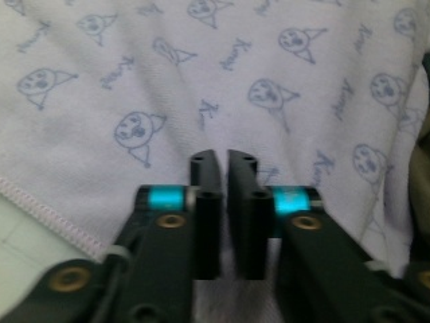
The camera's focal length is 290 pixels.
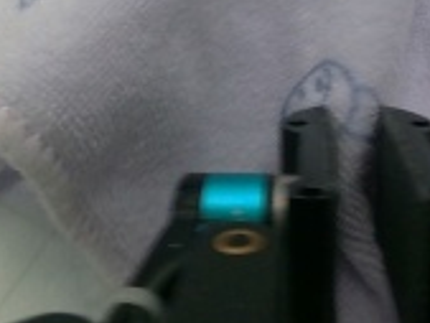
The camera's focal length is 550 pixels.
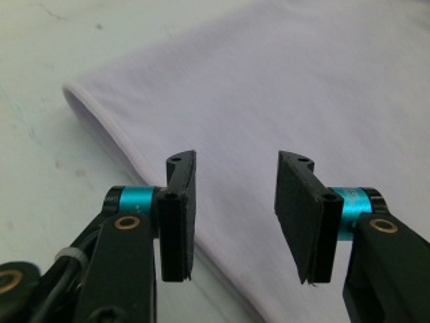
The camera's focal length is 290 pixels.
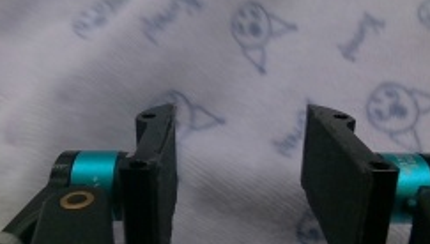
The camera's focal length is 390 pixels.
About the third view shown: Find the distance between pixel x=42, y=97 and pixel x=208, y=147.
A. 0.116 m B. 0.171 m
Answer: A
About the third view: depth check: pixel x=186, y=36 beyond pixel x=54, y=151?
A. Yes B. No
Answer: A
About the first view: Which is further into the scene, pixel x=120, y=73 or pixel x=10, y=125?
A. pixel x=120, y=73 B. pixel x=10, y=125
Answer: A
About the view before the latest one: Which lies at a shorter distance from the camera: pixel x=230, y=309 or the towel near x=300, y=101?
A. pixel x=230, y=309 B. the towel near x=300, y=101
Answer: A
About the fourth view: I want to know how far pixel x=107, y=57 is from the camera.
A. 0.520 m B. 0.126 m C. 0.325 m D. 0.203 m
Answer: B
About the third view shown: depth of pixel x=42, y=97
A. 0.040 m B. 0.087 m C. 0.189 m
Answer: C
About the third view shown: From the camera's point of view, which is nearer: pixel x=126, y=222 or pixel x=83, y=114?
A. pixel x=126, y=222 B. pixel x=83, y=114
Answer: A
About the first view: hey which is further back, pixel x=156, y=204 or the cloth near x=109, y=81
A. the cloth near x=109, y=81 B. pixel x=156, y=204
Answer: A
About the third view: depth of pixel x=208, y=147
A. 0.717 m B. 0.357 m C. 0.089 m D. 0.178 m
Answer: D
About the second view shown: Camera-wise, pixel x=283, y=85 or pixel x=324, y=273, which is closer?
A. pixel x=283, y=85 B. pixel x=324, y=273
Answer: B
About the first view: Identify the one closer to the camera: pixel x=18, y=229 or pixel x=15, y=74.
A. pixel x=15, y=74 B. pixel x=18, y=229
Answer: B
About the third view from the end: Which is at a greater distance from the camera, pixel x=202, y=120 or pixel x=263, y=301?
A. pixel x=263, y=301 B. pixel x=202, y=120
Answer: B
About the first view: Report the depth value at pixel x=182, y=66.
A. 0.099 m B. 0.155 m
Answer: B
